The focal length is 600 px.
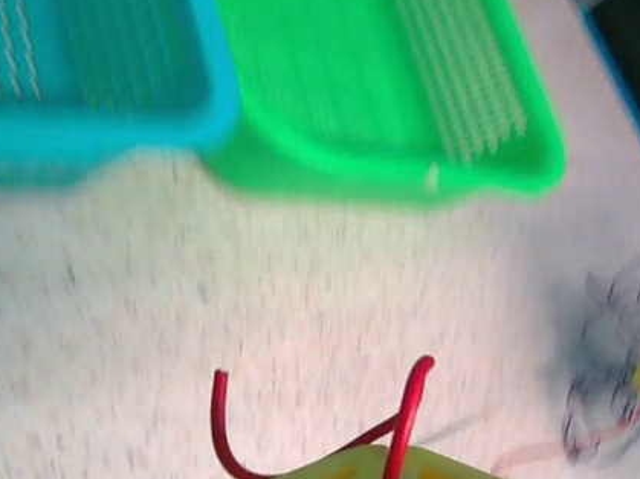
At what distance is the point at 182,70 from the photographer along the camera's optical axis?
26.3 cm

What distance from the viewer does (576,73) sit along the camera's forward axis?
2.341ft

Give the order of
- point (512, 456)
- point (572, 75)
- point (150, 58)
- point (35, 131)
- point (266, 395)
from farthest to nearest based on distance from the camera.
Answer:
point (572, 75), point (512, 456), point (266, 395), point (150, 58), point (35, 131)

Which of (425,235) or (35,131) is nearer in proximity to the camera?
(35,131)

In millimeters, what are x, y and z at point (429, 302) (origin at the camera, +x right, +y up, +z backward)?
(77, -44, -407)

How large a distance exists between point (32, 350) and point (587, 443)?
37.9 cm

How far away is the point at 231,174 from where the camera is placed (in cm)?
34.1

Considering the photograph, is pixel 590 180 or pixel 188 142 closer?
pixel 188 142

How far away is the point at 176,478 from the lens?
27.3 cm

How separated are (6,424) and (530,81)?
0.379 m

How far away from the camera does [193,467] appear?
279 millimetres

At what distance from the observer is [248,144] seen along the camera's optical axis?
0.296 metres

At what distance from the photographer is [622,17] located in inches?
32.08

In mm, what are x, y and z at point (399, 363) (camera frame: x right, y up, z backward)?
(50, -78, -369)

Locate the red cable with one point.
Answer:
[413,405]

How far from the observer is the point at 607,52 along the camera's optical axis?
0.835 metres

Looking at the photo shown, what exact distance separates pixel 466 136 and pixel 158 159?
0.233 m

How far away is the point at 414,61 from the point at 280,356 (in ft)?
0.946
